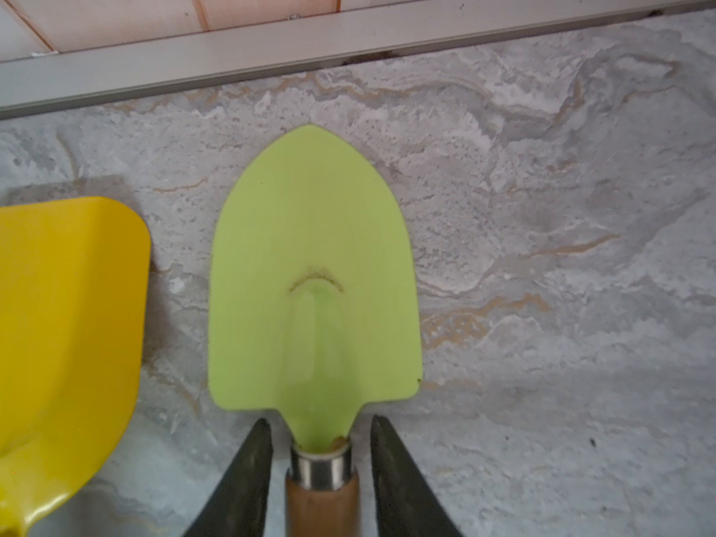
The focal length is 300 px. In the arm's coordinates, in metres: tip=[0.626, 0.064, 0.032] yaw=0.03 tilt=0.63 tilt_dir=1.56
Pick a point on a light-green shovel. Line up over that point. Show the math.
Light-green shovel: pixel (313, 278)
Where the gripper would land: (326, 436)
Offset right in the image ≈ -0.005 m
Offset up in the image ≈ 0.046 m
Image right, in the arm's axes = (cos(yaw), sin(yaw)) = (cos(0.03), sin(0.03)) = (1.000, 0.030)
Image up, in the arm's axes = (-sin(yaw), cos(yaw)) = (-0.030, 1.000)
Move = offset right · image right + offset up · image up = -0.005 · (1.000, 0.030) + 0.046 · (-0.030, 1.000) = (-0.006, 0.046) m
Goal = tip + move = (0.626, 0.064) + (-0.006, 0.046) = (0.620, 0.110) m
Distance to move = √((-0.006)² + 0.046²) = 0.046 m
Already lined up (within 0.02 m)? 0.046 ≥ 0.02, so no
